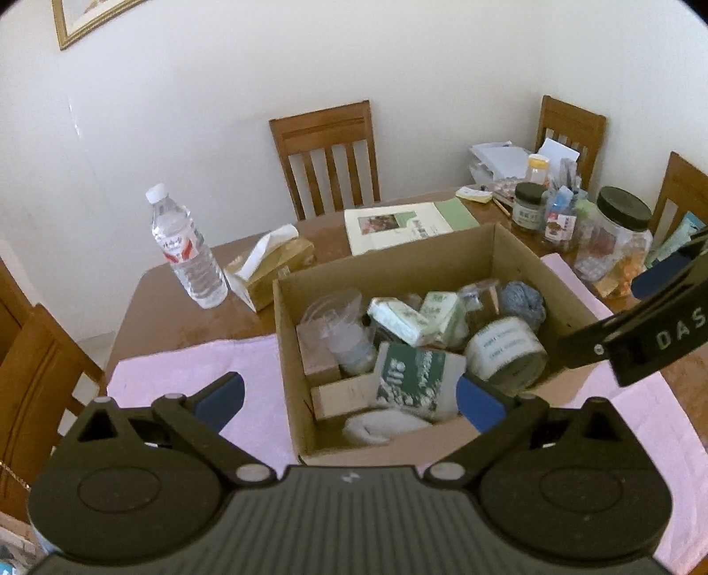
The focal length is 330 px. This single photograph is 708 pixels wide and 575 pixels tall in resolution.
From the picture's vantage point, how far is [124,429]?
6.5 centimetres

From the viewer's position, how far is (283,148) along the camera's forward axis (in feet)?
3.670

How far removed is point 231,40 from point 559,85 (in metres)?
1.334

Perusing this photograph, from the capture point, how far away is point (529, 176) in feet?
1.992

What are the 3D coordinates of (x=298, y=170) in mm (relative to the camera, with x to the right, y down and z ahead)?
(-198, -492, 1195)

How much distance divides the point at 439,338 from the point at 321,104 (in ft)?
3.550

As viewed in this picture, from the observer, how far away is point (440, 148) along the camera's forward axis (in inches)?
49.66

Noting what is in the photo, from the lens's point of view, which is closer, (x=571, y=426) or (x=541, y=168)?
(x=571, y=426)

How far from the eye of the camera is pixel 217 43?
32.74 inches

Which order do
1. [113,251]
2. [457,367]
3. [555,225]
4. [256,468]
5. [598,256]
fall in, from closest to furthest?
[256,468] < [457,367] < [598,256] < [555,225] < [113,251]

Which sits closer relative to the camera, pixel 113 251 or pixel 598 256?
pixel 598 256

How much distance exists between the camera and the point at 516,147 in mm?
1157

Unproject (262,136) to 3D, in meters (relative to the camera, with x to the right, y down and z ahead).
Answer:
(-0.331, -0.610, 1.106)

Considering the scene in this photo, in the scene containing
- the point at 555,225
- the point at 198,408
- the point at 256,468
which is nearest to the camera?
the point at 256,468

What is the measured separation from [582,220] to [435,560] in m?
0.557

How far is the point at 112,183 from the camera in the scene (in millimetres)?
1048

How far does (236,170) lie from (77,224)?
2.678ft

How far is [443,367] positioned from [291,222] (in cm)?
118.5

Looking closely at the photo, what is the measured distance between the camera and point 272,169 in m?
1.200

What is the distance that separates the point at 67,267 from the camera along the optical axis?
3.939 feet

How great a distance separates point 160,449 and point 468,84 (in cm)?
147.8

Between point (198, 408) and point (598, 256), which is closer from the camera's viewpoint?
point (198, 408)

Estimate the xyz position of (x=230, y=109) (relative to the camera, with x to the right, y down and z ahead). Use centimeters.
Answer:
(-43.9, -69.2, 101.2)
